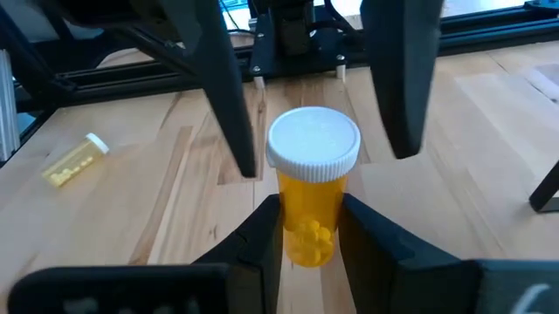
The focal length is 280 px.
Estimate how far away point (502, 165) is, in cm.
23.5
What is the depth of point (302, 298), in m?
0.184
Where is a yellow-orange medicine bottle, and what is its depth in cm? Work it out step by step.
Position in the image: (92, 148)
Opposite edges: (67, 152), (82, 169)
Apparent size = √((82 − 67)² + (169 − 152)²) = 23 px
True size ≈ 2.4 cm
Distance = focal length × true size ÷ apparent size = 280 × 2.4 ÷ 23 = 29.2 cm
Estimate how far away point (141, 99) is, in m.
0.397
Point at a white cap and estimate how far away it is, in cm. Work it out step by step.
Position in the image: (313, 133)
Opposite edges: (268, 138), (358, 150)
Apparent size = √((358 − 268)² + (150 − 138)²) = 91 px
True size ≈ 2.6 cm
Distance = focal length × true size ÷ apparent size = 280 × 2.6 ÷ 91 = 8.0 cm
